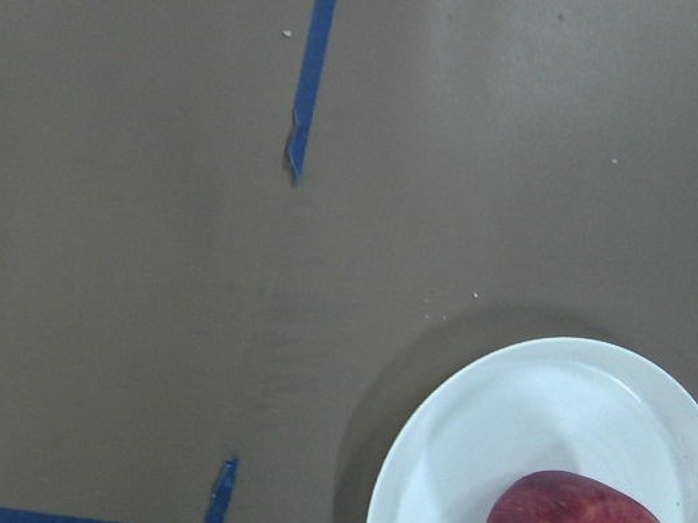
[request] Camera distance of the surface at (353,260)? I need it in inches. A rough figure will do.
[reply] Approximately 12 inches.
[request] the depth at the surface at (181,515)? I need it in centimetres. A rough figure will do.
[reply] Approximately 28 centimetres.
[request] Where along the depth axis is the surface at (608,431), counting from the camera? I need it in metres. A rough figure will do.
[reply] Approximately 0.31 metres.
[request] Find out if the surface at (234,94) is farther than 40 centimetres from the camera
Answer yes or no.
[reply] No.
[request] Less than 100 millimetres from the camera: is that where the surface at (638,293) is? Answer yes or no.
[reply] No.
